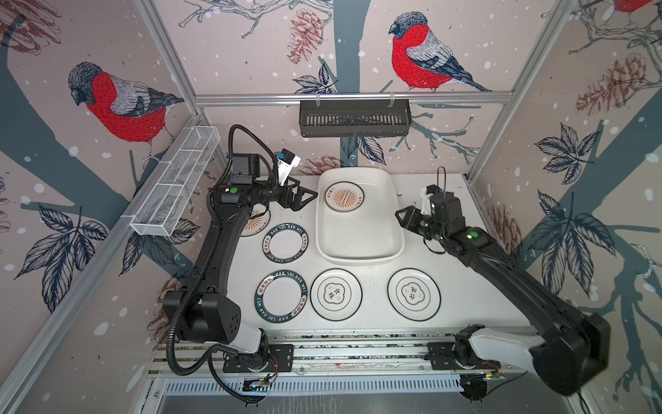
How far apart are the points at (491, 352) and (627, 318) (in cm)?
32.6
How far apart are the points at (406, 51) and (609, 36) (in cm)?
50.2
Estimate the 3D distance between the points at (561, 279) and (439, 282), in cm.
34.7
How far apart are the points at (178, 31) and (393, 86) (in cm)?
73.1
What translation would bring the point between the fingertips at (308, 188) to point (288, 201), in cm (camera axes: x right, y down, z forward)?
-4.1, 4.0, -8.9
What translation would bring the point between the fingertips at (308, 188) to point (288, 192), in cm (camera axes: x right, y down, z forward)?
-3.9, 1.5, -10.2
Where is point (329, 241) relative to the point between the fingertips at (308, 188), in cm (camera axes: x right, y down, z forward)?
5.7, 20.1, 24.4
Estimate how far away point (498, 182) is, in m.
1.067
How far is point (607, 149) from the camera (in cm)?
60.5
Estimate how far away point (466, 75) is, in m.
0.906
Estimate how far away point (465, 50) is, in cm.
85.2
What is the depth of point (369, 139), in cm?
112.9
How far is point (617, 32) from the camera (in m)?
0.586
